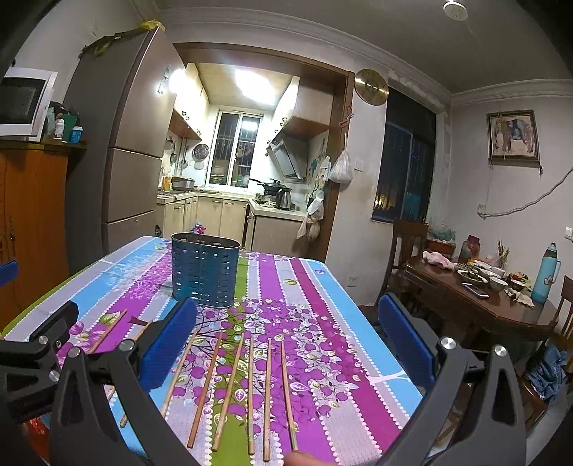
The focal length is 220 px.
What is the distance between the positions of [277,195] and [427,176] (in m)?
1.674

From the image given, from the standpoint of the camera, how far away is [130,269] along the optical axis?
50.1cm

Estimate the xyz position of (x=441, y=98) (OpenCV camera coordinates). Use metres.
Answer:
(1.716, -1.546, 1.630)

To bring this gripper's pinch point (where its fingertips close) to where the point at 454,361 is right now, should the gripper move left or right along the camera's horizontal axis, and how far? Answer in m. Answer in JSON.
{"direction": "right", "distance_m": 0.060}

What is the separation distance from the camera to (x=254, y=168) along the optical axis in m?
3.609

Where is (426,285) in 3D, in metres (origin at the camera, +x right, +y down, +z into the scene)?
(0.676, 0.238, 0.904)

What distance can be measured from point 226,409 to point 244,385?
0.053 m

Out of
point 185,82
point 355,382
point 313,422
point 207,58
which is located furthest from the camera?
point 185,82

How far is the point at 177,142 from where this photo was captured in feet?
9.554

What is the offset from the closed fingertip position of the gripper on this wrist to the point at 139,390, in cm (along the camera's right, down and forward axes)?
(-4.7, 1.0, -8.6)

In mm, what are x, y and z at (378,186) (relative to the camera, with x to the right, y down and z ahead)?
(784, -445, 1774)

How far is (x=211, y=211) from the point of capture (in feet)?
10.283

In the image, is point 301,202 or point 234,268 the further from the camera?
point 301,202

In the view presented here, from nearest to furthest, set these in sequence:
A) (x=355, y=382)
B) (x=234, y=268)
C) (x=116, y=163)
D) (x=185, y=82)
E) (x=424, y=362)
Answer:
(x=424, y=362), (x=355, y=382), (x=234, y=268), (x=116, y=163), (x=185, y=82)

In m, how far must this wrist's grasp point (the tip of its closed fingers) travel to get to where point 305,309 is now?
0.406

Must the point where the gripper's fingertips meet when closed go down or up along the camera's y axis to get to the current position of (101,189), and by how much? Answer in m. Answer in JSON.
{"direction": "up", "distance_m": 0.256}

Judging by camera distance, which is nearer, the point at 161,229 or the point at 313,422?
the point at 313,422

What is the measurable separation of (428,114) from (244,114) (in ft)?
9.423

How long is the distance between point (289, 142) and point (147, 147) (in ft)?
5.593

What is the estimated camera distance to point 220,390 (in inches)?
9.45

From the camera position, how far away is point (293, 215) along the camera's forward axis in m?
1.915

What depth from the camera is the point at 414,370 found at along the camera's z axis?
0.066m

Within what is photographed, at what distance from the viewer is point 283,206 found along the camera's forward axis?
7.422 ft

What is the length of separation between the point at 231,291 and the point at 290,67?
186.0 centimetres

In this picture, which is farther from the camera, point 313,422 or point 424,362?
point 313,422

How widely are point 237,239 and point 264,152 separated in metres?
1.552

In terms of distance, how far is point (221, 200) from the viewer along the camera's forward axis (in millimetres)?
3145
